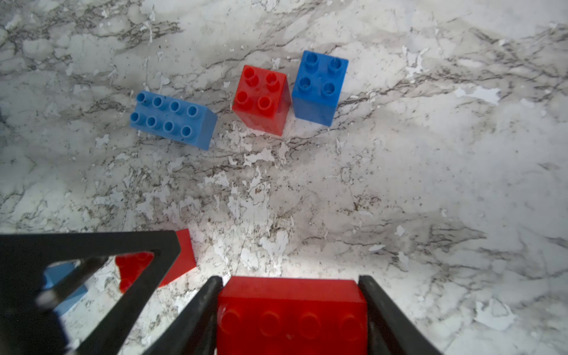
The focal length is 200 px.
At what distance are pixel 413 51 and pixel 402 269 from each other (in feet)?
0.541

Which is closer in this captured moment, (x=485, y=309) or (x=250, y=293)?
(x=250, y=293)

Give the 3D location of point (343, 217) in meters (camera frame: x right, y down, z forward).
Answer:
(0.047, 0.031, 0.160)

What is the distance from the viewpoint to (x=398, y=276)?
5.97 inches

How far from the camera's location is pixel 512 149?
151mm

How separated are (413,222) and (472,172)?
57mm

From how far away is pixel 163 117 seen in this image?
166 mm

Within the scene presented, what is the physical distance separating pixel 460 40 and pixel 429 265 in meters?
0.171

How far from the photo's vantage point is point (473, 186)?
0.152 m

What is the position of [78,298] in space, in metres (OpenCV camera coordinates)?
(-0.183, 0.101, 0.176)

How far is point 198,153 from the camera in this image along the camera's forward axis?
7.07 inches

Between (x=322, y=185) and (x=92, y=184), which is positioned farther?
(x=92, y=184)

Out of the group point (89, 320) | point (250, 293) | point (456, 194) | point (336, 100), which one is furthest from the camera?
point (89, 320)

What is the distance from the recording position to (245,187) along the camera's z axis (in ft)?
0.564

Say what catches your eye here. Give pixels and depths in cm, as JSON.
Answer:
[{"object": "red square brick", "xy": [261, 98], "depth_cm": 13.4}, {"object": "red oblong brick", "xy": [292, 309], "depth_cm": 6.6}, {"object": "dark blue square brick", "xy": [320, 86], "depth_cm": 13.5}, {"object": "light blue oblong brick", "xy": [172, 120], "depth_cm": 16.5}]

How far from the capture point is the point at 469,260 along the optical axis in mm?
147

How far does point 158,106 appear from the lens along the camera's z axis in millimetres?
166

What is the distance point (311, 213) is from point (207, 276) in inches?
3.98
